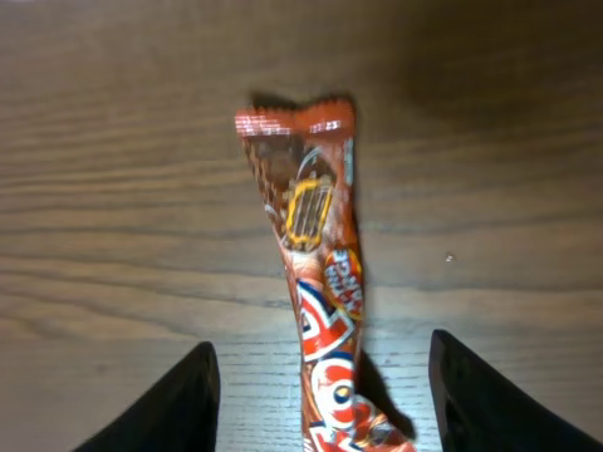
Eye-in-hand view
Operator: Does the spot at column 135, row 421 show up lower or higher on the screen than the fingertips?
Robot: lower
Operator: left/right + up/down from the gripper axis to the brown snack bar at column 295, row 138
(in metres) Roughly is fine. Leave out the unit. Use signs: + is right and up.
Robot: -0.01, 0.03
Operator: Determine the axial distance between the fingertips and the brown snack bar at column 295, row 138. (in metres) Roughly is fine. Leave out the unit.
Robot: 0.11
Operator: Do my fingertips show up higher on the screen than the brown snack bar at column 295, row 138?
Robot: no
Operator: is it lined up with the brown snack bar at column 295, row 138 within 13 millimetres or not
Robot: no
